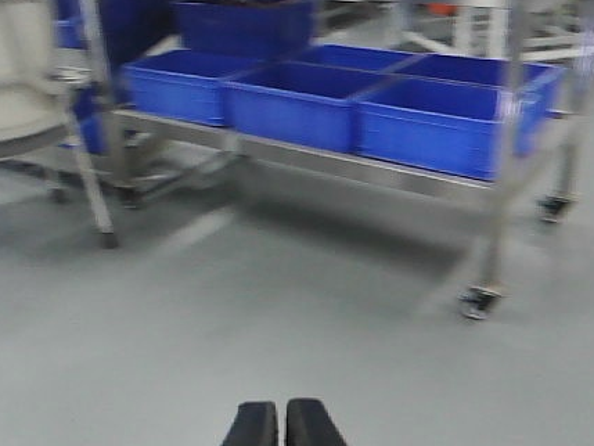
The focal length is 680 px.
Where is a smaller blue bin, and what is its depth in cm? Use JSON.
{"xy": [327, 56], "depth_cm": 255.2}
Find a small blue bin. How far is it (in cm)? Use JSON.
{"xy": [290, 101], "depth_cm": 204.7}
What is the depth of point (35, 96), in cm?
208.4
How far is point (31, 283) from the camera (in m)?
2.193
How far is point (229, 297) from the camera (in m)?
2.077
